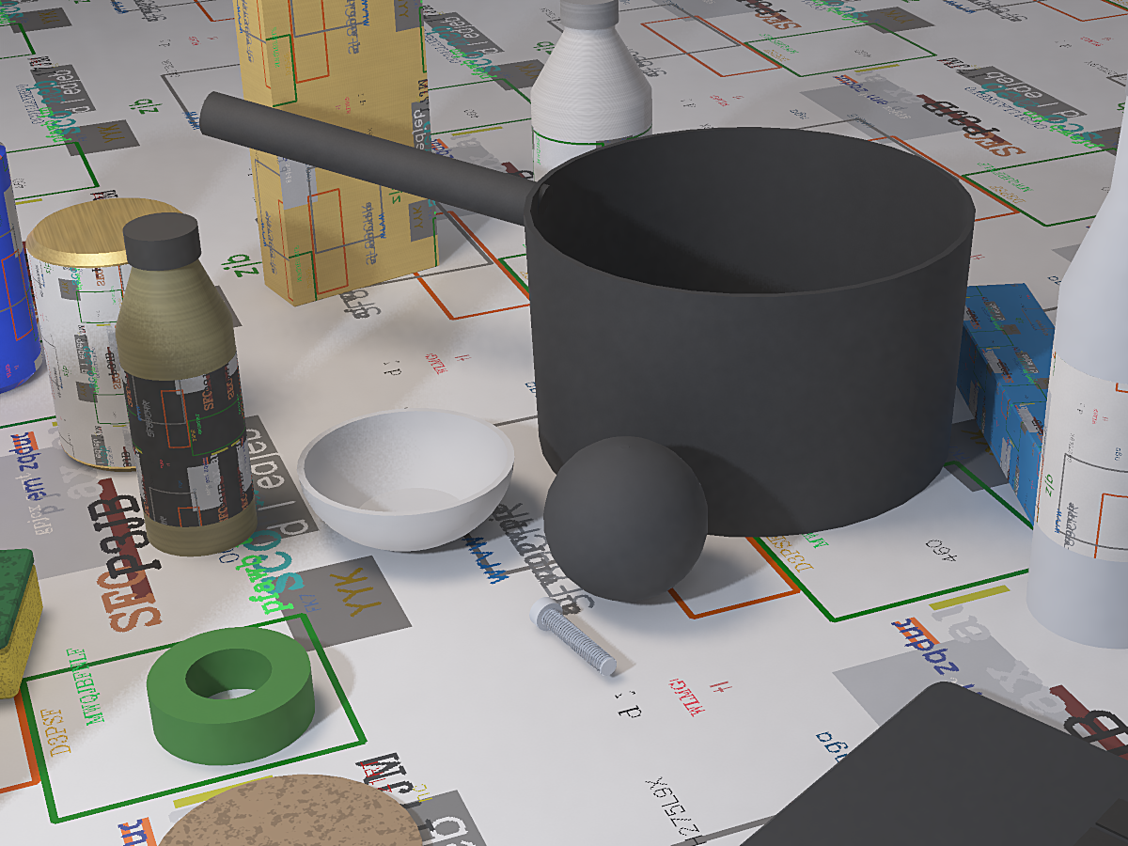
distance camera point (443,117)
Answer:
129.4 cm
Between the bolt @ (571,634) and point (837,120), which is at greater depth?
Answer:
Point (837,120)
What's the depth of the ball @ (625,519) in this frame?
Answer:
72.7 cm
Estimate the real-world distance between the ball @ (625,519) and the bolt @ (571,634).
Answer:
5.0 cm
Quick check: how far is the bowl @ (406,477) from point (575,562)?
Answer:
13.5 cm
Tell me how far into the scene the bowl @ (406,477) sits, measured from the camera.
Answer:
84.8 cm
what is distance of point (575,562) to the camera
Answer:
73.9 cm
